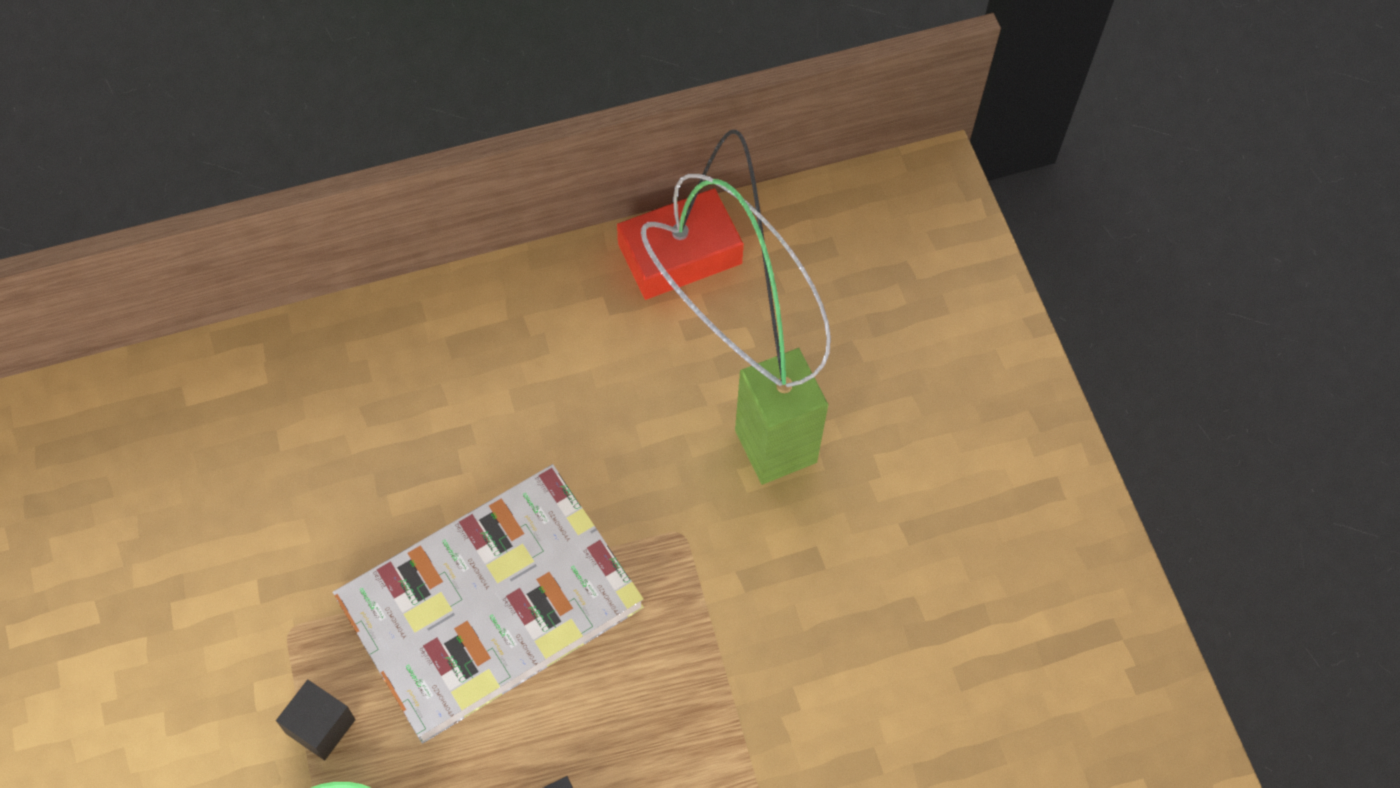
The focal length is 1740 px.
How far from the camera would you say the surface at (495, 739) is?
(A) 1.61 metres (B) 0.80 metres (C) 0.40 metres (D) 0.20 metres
A
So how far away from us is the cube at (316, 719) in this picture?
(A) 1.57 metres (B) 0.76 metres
A
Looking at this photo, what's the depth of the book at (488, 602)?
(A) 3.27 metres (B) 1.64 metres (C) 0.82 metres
B
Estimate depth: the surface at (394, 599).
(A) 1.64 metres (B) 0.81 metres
A
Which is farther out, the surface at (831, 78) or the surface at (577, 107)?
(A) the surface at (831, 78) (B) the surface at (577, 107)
B
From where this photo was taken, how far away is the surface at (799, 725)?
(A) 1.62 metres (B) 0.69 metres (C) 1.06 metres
A
